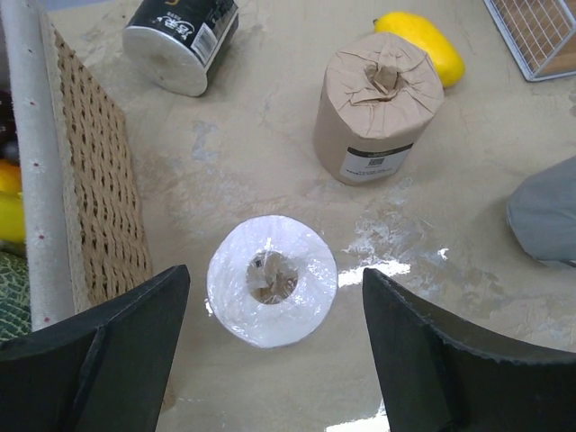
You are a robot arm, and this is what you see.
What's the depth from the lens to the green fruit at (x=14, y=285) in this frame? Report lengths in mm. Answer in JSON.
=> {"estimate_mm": 193}
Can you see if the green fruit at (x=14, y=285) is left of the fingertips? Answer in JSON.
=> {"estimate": true}
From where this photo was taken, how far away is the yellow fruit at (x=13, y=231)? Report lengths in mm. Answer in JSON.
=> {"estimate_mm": 216}
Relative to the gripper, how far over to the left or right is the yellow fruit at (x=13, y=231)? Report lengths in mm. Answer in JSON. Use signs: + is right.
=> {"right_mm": -166}
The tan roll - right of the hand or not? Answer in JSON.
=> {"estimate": true}
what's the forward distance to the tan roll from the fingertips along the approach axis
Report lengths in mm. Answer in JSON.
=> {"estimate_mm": 207}
